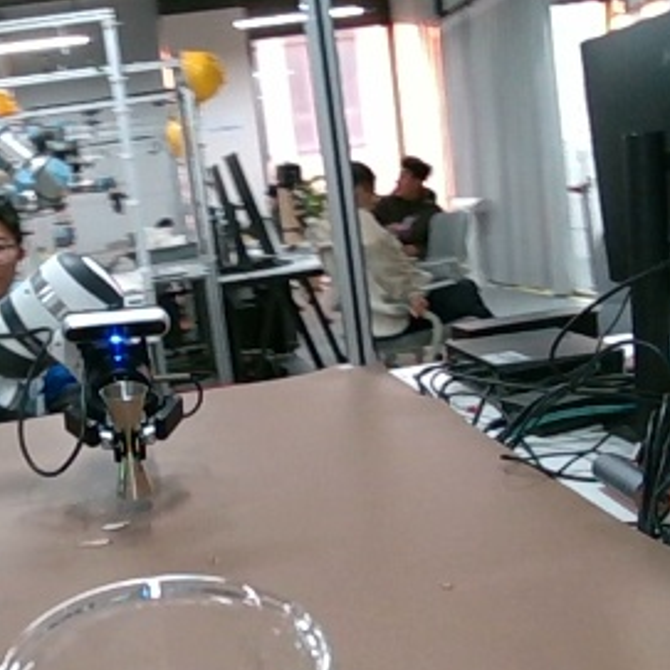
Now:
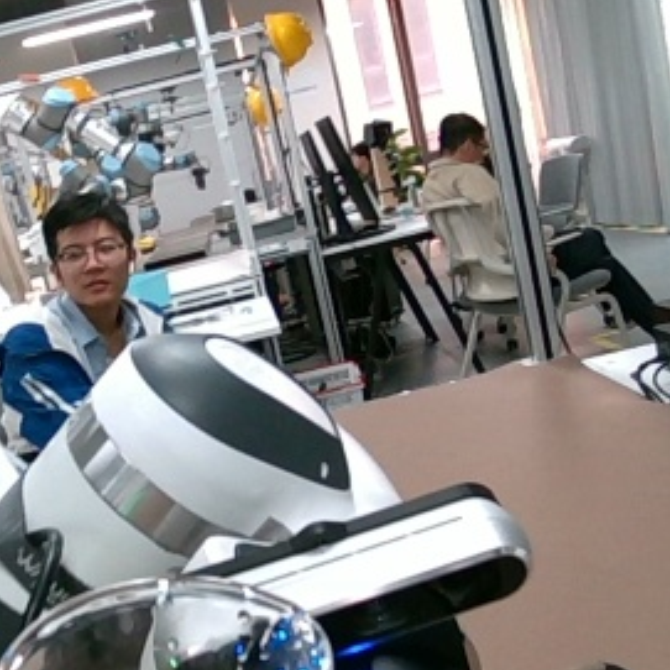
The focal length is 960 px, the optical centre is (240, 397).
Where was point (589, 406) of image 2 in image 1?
[376, 398]
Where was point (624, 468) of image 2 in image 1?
[380, 440]
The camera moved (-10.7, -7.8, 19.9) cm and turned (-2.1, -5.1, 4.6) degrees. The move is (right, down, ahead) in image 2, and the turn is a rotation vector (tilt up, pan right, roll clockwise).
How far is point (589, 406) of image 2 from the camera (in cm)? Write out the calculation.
Same point in image 1: (376, 398)
Lens distortion: small
Without the rotation = (376, 398) rotated by (2.1, 5.1, -4.6) degrees = (463, 348)
Disparity in x = 463 - 589 = -126 px
Pixels from centre = 463 - 240 = 223 px
Depth = (focal length * move right - pixels from centre * move ahead) / disparity = (960 * (-10.7) - 223 * 19.9) / (-126) = (-10272 - 4437.7) / (-126) = -14709.7 / (-126) = 116.7 cm
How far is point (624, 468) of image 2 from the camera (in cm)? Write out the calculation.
Same point in image 1: (380, 440)
Lens distortion: small
Without the rotation = (380, 440) rotated by (2.1, 5.1, -4.6) degrees = (470, 390)
Disparity in x = 470 - 624 = -154 px
Pixels from centre = 470 - 240 = 230 px
Depth = (focal length * move right - pixels from centre * move ahead) / disparity = (960 * (-10.7) - 230 * 19.9) / (-154) = (-10272 - 4577) / (-154) = -14849 / (-154) = 96.4 cm
